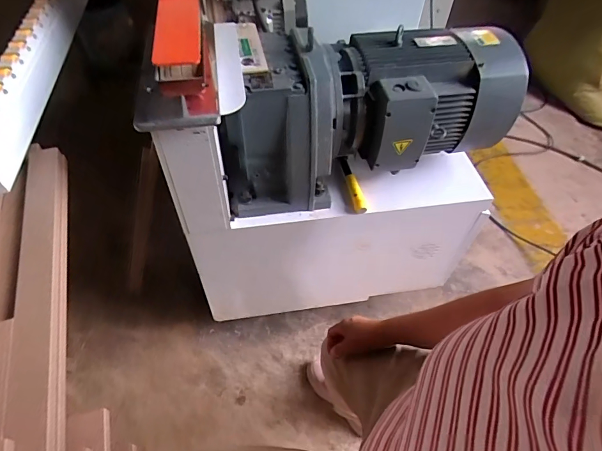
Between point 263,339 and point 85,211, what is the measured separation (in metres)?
1.01

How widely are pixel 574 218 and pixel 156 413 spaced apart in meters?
2.06

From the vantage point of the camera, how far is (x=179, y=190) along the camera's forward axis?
0.82 metres

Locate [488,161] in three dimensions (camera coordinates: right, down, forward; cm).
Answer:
(98.9, -33.9, 206.6)

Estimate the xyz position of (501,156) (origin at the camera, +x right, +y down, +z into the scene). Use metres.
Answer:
(1.068, -0.366, 2.088)

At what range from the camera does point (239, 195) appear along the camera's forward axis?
93.9 centimetres

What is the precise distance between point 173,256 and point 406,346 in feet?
3.13

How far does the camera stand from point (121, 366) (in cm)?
135.3

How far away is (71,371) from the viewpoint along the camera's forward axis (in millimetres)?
1345

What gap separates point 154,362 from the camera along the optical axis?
1.37 metres

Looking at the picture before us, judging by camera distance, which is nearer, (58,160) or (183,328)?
(58,160)

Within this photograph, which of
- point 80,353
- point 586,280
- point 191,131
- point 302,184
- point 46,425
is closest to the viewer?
point 586,280

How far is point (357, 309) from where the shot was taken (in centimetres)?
151.4

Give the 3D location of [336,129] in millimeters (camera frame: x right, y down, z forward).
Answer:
(76, -207, 842)

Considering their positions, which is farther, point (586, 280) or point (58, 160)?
point (58, 160)

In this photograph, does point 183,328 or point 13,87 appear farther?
point 183,328

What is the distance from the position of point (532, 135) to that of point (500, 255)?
1.02 metres

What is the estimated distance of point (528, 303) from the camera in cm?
29.2

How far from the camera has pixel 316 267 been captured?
114.8cm

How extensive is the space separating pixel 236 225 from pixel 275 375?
66.0 centimetres

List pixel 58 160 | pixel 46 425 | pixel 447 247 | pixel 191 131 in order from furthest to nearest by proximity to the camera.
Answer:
pixel 447 247
pixel 58 160
pixel 191 131
pixel 46 425

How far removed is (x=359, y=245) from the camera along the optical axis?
1.10 meters

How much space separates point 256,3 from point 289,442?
1.25 metres
